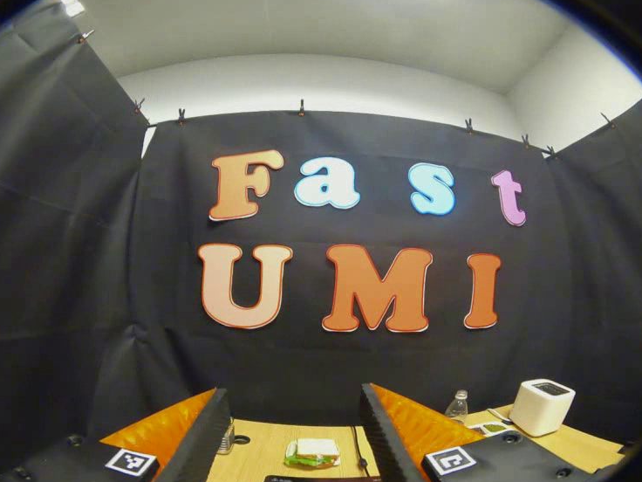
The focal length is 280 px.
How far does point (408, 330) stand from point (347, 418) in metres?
0.417

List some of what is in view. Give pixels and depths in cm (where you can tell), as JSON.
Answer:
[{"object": "white box", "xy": [542, 406]}, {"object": "small bottle", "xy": [457, 405], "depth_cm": 52.0}, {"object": "sandwich", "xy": [312, 451], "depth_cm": 48.8}]

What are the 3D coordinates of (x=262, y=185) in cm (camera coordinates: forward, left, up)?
(101.5, 21.3, 23.9)

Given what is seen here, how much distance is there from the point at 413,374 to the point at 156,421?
964 mm

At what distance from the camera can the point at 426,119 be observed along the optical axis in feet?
3.933

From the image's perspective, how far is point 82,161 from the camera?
0.618 meters

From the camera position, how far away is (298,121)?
1121 millimetres

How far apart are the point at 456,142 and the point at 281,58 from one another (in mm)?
1114

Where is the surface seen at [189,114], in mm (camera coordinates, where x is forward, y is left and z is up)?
(1154, 625, 738)

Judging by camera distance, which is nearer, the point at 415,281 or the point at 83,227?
the point at 83,227

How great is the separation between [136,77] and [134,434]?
7.675 ft

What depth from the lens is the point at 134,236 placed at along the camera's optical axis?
903 millimetres

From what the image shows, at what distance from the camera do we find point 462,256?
3.116 ft

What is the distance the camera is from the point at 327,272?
0.914 meters

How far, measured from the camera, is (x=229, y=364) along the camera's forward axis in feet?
2.716

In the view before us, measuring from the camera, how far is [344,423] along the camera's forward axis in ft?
2.576

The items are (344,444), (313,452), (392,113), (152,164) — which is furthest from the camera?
(392,113)

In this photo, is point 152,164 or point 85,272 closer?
point 85,272
